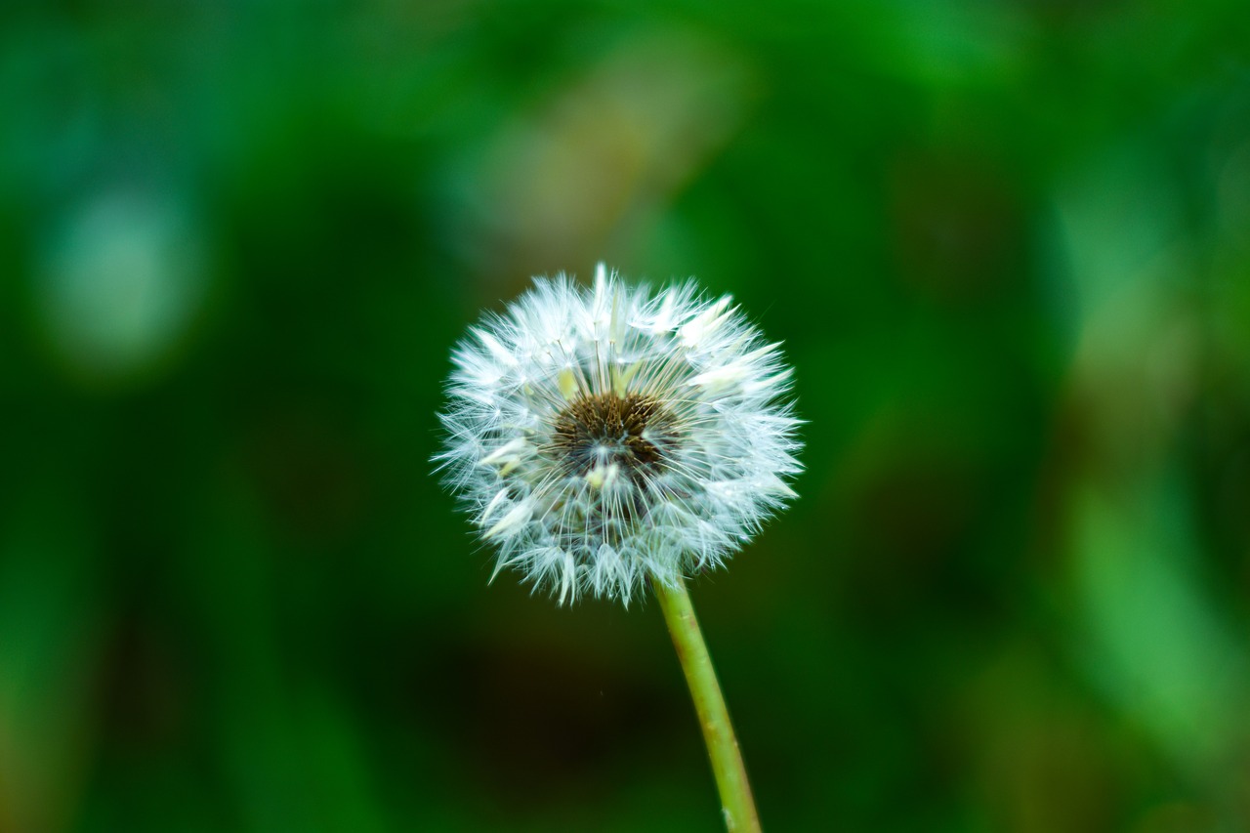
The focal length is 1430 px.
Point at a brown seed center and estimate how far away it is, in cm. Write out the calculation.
Position in the image: (614, 433)
Edge pixels: (553, 436), (675, 431)
Span in the image = √((675 - 553)² + (436 - 431)²) = 122 px
Physical span ≈ 1.5 cm
Distance = focal length · physical span / span in the image = 1430 · 1.5 / 122 = 17.6 cm
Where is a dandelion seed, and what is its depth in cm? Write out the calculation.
Position in the image: (617, 435)
Edge pixels: (447, 439), (795, 427)
Span in the image = √((795 - 447)² + (439 - 427)²) = 348 px
Physical span ≈ 4.3 cm
Distance = focal length · physical span / span in the image = 1430 · 4.3 / 348 = 17.7 cm
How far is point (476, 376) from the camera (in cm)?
18.9
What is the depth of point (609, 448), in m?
0.17
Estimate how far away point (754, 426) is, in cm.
18.1
